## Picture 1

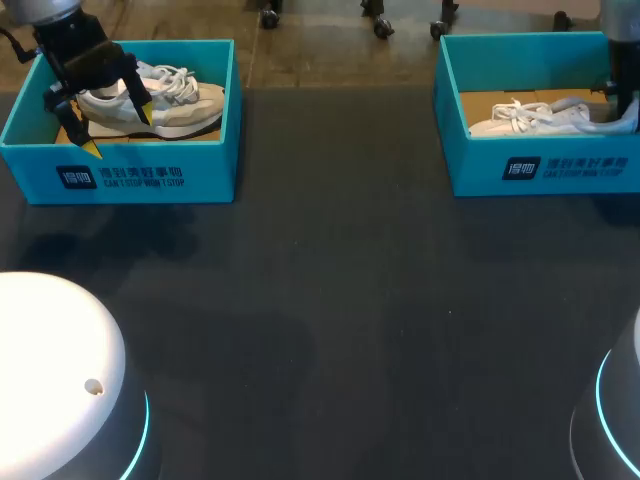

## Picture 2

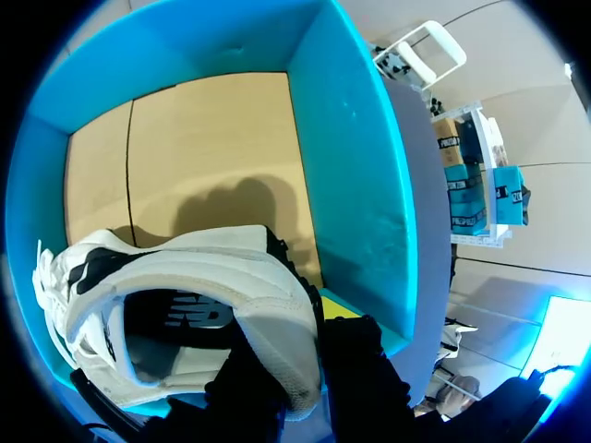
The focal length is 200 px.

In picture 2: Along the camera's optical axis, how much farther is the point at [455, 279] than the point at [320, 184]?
125.3 centimetres
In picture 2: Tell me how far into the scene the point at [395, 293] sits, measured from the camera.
11.4 centimetres
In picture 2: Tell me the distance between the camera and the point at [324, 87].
13.5 centimetres
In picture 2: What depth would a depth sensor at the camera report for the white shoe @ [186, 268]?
7.3 centimetres
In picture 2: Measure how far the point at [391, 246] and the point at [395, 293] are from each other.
3.2 centimetres
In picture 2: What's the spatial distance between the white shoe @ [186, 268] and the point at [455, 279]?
206.9 centimetres
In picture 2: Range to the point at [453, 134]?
78.9 centimetres
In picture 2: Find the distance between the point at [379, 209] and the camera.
11.6 centimetres
